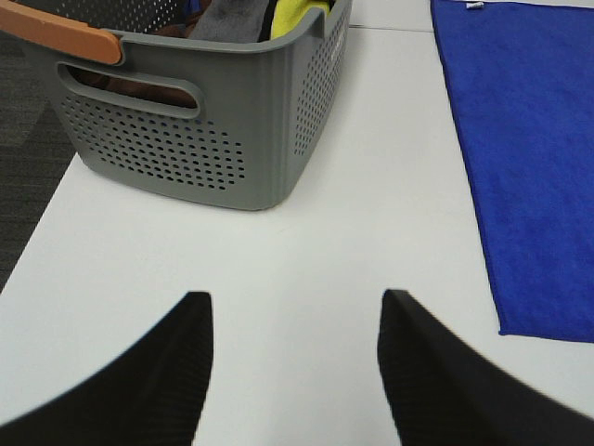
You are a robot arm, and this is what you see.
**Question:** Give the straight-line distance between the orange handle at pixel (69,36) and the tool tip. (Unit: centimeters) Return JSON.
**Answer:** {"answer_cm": 30.2}

